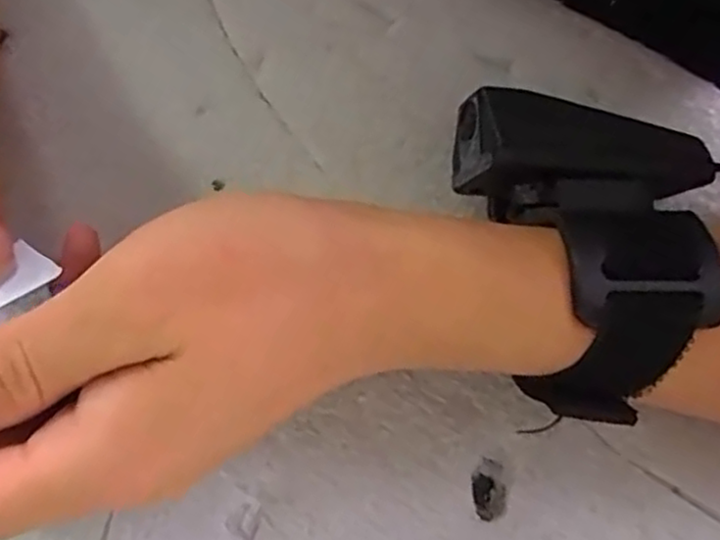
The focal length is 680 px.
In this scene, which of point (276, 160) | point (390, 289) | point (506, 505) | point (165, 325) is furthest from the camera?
point (276, 160)

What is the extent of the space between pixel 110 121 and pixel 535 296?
0.15 m

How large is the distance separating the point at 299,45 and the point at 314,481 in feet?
0.48

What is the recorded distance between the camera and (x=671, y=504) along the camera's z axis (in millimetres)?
208

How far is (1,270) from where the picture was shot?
0.17 m

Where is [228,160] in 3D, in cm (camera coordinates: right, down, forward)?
(-4.5, -3.7, 22.6)

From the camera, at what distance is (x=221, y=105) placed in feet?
0.76

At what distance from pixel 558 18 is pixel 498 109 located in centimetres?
8.2

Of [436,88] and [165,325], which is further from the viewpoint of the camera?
[436,88]

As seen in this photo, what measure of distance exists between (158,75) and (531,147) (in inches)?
5.07

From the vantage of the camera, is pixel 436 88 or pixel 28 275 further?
pixel 436 88

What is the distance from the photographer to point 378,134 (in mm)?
231

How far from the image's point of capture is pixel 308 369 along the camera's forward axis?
159 millimetres

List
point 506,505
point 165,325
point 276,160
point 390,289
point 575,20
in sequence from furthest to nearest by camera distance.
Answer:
point 575,20, point 276,160, point 506,505, point 390,289, point 165,325

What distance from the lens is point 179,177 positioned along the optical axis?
222mm

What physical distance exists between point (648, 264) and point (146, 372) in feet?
0.38

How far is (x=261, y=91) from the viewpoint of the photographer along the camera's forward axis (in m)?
0.23

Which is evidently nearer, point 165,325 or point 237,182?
point 165,325

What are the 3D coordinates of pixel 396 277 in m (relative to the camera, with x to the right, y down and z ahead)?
(0.008, 0.002, 0.157)

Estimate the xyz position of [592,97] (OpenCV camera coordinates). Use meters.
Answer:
(0.080, -0.060, 0.237)

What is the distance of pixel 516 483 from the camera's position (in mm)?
208

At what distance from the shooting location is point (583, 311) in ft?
0.53

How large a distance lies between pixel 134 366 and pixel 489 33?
179 mm
